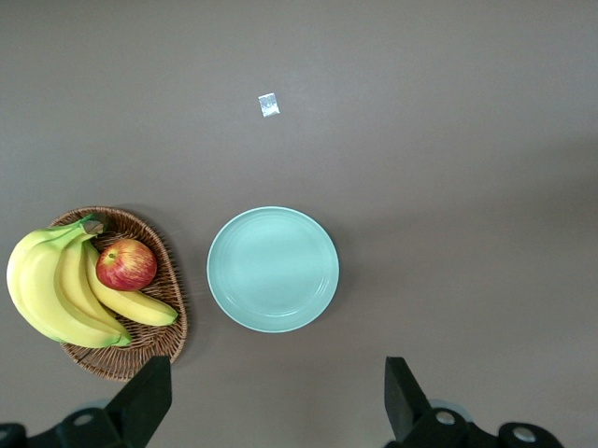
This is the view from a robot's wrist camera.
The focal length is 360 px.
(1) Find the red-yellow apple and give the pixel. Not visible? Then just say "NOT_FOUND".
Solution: <126, 264>
